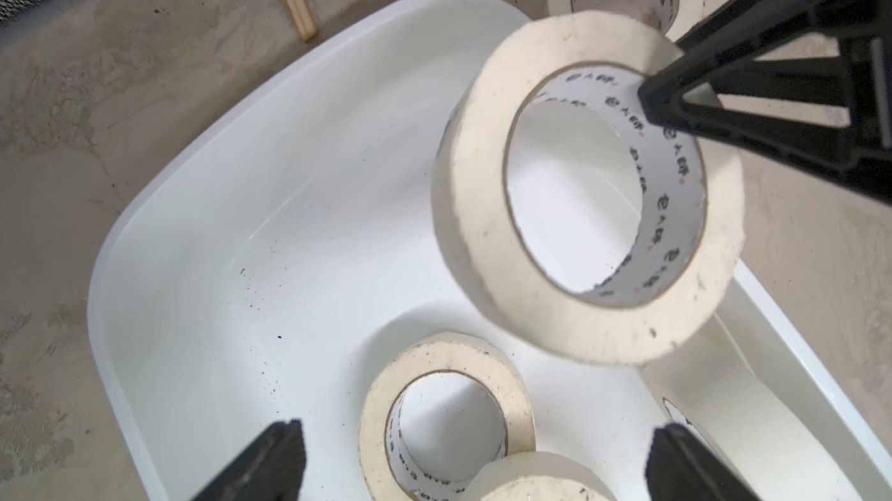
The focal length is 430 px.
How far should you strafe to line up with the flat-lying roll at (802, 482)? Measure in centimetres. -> Right 15.2 cm.
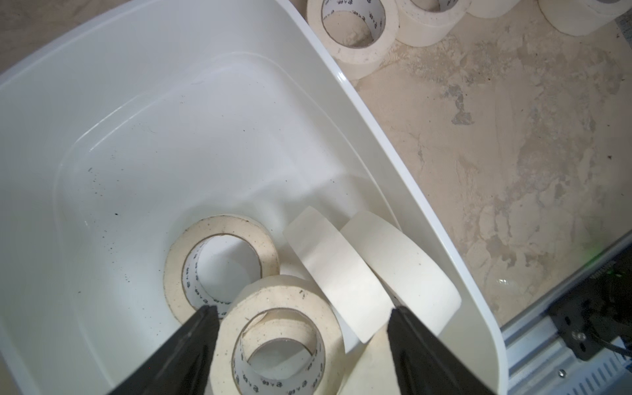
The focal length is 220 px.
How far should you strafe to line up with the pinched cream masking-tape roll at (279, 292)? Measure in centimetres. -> Left 2.3 cm.
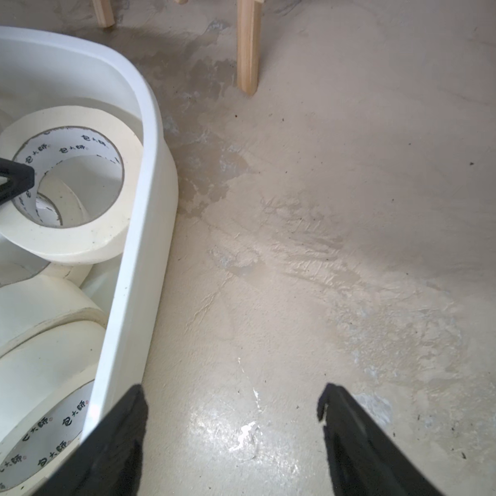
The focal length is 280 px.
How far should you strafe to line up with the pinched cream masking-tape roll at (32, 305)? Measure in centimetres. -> Left 13.2 cm.
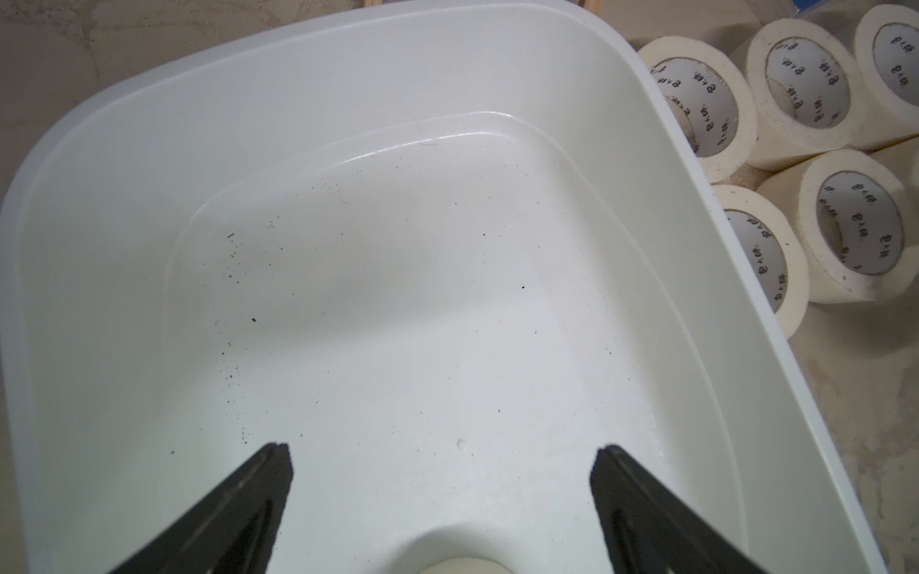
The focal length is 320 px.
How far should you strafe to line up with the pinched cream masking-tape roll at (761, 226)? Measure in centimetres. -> Right 24.1 cm.
